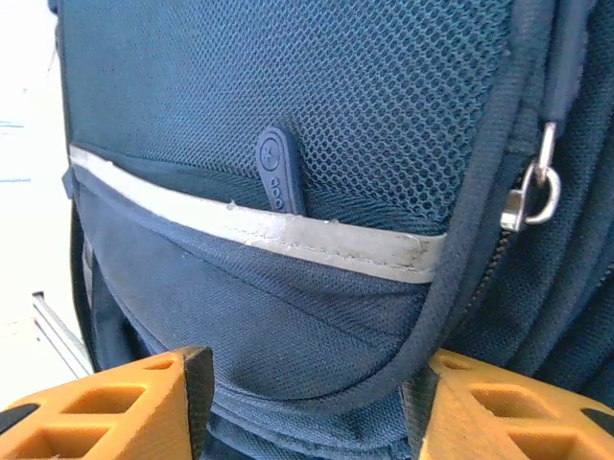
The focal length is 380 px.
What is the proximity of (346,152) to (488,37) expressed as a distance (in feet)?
0.11

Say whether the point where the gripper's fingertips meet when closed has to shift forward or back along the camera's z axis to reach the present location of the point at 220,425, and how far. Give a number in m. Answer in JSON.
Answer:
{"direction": "forward", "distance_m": 0.033}

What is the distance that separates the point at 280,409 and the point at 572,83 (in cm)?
9.3

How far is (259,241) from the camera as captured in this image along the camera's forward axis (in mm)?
95

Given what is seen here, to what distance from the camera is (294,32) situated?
8.7 centimetres

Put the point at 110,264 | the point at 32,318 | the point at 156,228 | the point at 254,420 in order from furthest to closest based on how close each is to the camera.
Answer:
the point at 32,318 → the point at 110,264 → the point at 156,228 → the point at 254,420

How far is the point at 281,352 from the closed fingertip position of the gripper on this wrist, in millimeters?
7

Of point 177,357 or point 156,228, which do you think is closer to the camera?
point 177,357

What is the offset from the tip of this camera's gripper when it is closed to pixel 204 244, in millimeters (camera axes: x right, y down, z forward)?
(-30, -29, 17)

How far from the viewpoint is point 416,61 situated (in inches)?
2.72

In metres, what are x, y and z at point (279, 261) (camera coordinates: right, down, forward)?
(-0.006, 0.008, 0.091)

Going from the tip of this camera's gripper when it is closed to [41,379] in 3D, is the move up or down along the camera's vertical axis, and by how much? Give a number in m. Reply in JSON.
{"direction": "down", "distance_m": 0.218}

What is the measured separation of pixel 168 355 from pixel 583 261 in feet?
0.29

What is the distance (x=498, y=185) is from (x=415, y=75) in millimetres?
25

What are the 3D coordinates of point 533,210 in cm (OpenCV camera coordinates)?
(4.3, -0.3, 7.0)

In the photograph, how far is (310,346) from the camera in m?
0.09

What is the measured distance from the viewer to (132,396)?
7.2 centimetres

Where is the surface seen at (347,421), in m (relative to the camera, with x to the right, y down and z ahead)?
(0.011, 0.049, 0.094)

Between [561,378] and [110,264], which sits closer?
[561,378]

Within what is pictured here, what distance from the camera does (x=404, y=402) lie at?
0.292 feet

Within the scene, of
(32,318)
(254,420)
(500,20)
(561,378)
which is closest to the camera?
(500,20)

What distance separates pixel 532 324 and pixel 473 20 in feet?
0.20

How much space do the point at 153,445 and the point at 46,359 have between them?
665 millimetres

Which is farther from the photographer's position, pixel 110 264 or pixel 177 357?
pixel 110 264

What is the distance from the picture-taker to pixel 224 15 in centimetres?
10.2

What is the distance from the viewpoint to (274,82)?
9.2cm

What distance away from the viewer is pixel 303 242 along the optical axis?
0.09 meters
